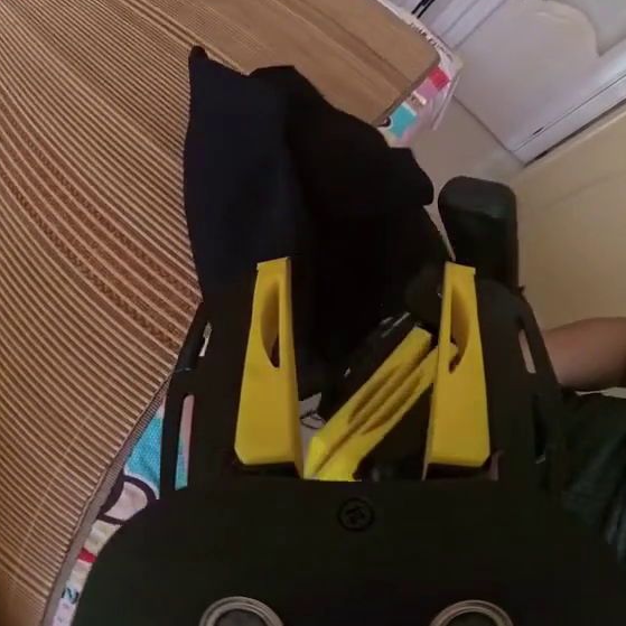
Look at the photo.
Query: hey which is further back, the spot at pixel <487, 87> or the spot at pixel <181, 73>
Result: It would be the spot at pixel <487, 87>.
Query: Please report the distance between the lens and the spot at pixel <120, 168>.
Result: About 35.6 centimetres from the camera.
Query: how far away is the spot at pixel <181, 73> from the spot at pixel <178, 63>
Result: I'd say 3.0 centimetres.
